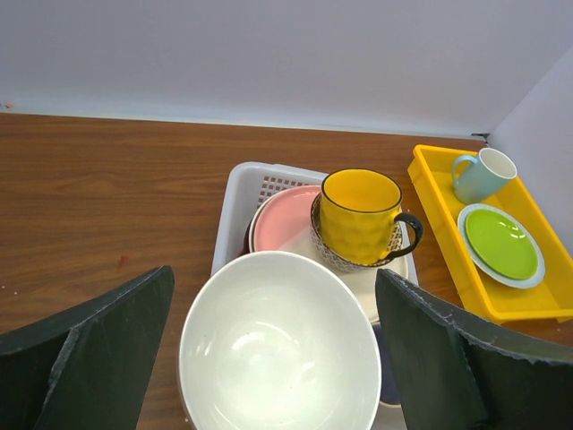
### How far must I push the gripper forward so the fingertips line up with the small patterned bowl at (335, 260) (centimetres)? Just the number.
14.1

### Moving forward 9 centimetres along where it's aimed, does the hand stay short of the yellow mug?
yes

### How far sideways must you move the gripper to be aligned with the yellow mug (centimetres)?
8.8 to the right

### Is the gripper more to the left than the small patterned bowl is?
yes

